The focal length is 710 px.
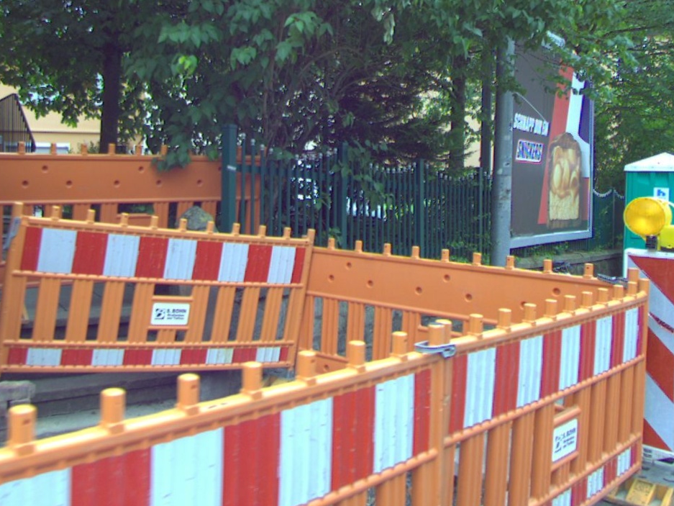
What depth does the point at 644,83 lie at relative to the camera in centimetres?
1586

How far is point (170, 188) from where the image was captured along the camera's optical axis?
5104 millimetres

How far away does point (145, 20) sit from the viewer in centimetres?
476

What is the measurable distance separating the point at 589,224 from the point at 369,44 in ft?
22.6

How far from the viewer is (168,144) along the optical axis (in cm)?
502

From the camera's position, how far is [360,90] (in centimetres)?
807

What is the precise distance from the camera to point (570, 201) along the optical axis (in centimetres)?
1147

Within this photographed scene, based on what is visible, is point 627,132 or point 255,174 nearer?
point 255,174

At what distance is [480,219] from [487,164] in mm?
1381

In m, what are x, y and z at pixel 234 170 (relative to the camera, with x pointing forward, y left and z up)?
(5.40, 0.79, 0.61)

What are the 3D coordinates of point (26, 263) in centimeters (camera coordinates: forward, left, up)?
(388, 177, -7)

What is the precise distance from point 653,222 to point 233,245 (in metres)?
10.5

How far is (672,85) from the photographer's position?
13.8 meters

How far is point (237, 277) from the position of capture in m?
4.83

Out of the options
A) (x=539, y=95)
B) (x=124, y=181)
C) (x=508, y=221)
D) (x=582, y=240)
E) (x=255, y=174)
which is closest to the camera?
(x=124, y=181)

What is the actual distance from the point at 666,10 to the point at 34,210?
11618 millimetres

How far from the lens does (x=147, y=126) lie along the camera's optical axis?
5499mm

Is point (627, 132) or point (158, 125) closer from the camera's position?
point (158, 125)

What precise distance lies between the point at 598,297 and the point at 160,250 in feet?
27.3

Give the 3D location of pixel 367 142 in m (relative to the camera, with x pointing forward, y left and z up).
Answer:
(7.73, -0.31, 1.14)

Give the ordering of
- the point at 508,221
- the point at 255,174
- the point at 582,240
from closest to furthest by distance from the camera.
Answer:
the point at 255,174 < the point at 508,221 < the point at 582,240

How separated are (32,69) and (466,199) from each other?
6825 millimetres
